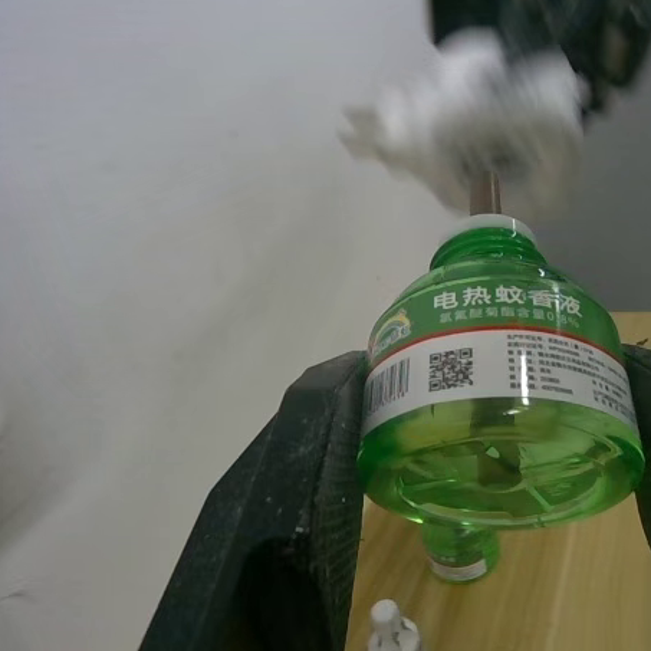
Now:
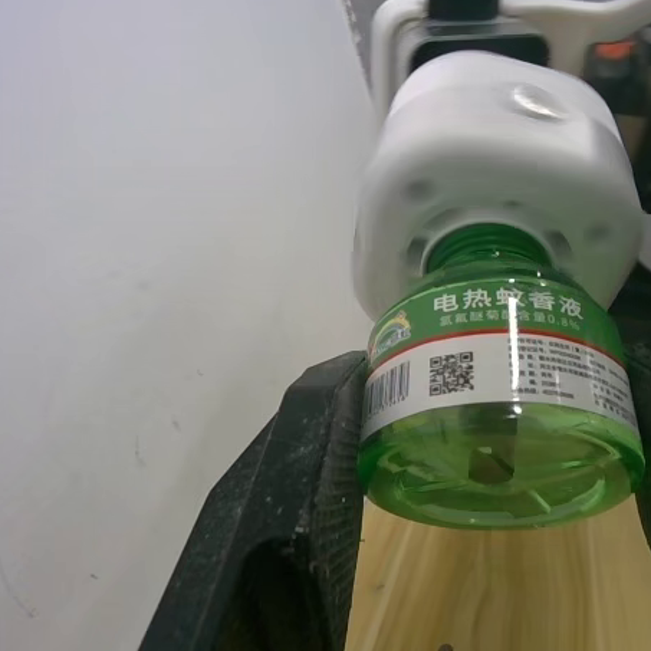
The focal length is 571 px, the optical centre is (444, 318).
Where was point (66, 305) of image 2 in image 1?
[167, 140]
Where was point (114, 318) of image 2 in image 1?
[203, 158]
